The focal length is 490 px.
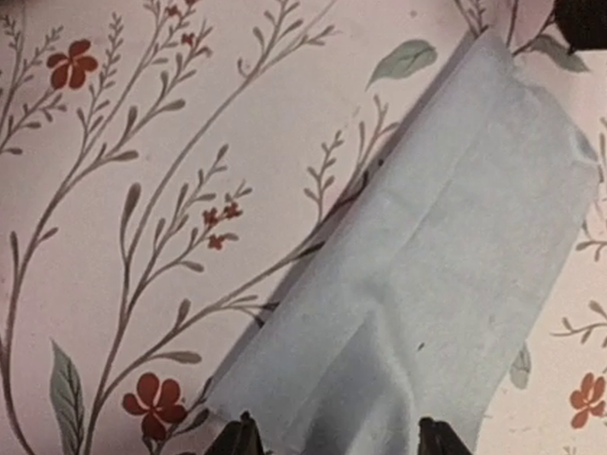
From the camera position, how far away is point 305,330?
120 millimetres

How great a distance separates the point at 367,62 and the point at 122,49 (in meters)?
0.069

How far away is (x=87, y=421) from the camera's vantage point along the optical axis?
0.344ft

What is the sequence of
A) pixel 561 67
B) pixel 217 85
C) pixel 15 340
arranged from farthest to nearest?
pixel 561 67, pixel 217 85, pixel 15 340

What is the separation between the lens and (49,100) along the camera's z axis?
0.113 metres

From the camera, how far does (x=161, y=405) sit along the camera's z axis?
11.0 cm

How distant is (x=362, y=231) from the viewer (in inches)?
4.99

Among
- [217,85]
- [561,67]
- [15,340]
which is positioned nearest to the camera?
[15,340]

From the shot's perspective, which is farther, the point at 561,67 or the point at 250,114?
the point at 561,67

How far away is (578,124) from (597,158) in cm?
1.4

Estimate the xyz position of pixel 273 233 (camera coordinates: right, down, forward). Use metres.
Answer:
(-0.007, 0.001, 0.122)

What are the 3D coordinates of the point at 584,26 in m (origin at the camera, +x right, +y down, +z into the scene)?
(0.074, -0.052, 0.107)

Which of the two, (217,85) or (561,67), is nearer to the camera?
(217,85)

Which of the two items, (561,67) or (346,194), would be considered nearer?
(346,194)

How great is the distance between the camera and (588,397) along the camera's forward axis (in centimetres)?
13.7

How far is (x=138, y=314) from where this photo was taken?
11.2 cm

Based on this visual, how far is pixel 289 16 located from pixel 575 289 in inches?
4.84

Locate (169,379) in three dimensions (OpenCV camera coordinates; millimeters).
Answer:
(-32, 36, 111)

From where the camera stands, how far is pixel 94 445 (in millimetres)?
104

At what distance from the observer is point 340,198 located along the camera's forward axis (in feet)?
0.418

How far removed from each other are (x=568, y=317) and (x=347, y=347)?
75 millimetres

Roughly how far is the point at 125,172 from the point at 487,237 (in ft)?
0.329

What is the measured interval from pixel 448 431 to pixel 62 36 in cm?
13.1
